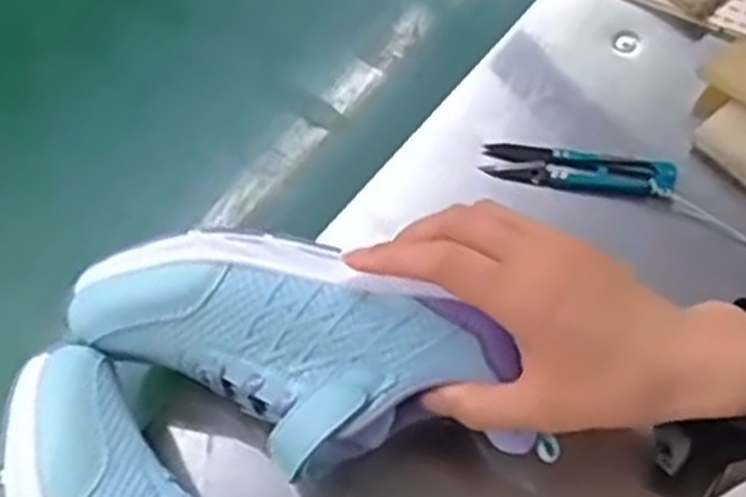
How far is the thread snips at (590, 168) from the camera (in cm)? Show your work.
Opposite edges: (484, 160), (675, 184)
Physical size ≈ 11.1 cm
Apparent size = √((675 - 484)² + (184 - 160)²) = 193 px
Focal length ≈ 930 px
Distance = focal length × physical size / apparent size = 930 × 11.1 / 193 = 53.5 cm
